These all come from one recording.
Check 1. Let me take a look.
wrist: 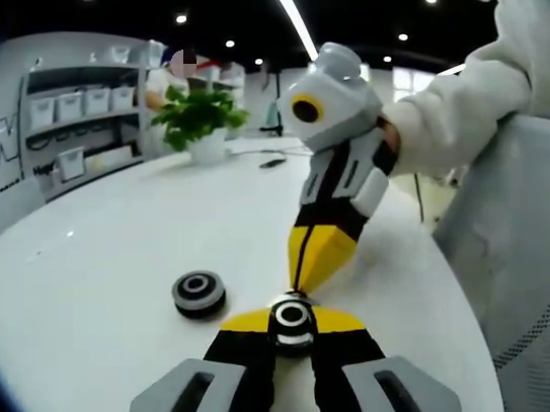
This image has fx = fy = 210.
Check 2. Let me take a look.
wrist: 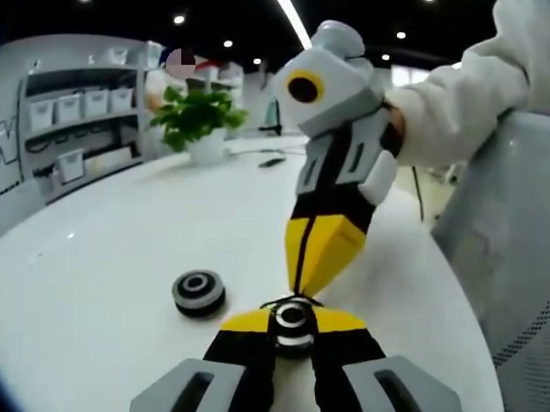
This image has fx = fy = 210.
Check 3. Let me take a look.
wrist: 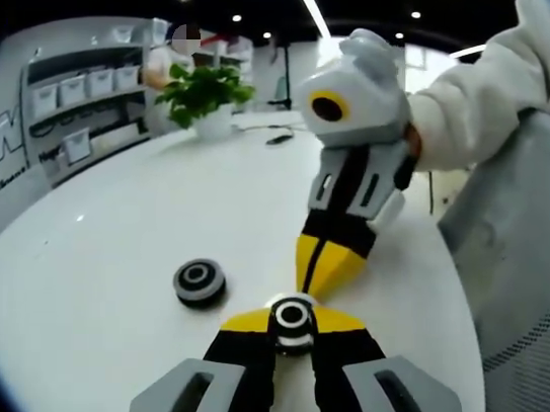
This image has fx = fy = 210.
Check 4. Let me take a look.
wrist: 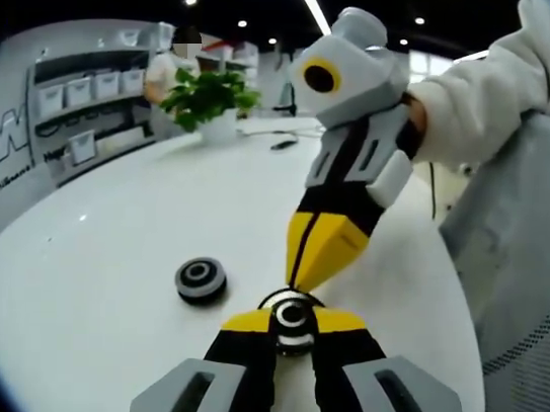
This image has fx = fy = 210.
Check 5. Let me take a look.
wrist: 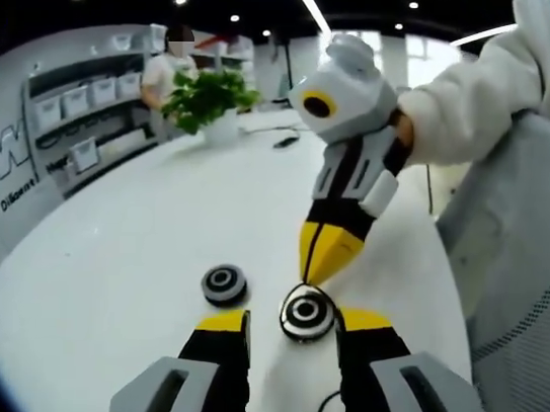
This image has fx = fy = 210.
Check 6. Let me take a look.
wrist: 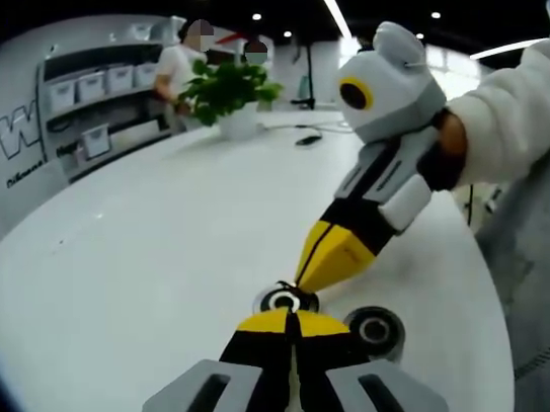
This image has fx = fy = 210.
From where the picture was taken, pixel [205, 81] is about 23.1 inches away.
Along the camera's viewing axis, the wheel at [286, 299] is 5.2 inches out.
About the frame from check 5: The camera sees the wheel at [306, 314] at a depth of 5.7 inches.
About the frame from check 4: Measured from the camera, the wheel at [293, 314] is 4.8 inches away.
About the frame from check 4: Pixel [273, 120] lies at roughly 56.5 inches from the camera.
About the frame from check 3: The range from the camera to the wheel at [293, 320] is 4.8 inches.
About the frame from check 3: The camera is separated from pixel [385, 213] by 5.0 inches.
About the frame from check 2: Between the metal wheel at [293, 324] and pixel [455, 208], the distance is 9.4 inches.
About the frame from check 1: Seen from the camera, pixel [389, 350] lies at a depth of 4.0 inches.
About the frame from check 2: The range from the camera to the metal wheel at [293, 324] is 4.5 inches.
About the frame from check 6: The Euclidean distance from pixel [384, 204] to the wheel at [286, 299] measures 3.4 inches.
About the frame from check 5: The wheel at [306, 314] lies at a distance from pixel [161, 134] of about 97.1 inches.
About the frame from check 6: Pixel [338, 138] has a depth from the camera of 25.4 inches.
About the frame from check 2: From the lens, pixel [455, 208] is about 7.8 inches away.
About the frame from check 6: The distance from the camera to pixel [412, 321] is 4.6 inches.
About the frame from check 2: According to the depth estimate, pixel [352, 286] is 6.4 inches from the camera.
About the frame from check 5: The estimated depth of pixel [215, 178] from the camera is 18.3 inches.
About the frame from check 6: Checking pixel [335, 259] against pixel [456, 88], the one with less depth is pixel [335, 259].
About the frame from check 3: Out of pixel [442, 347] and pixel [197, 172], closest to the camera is pixel [442, 347].
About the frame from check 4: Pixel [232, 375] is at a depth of 2.0 inches.
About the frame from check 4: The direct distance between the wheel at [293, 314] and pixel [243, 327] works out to 1.9 inches.
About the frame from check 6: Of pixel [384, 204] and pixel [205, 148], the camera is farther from pixel [205, 148].
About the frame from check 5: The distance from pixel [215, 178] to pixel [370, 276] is 15.0 inches.
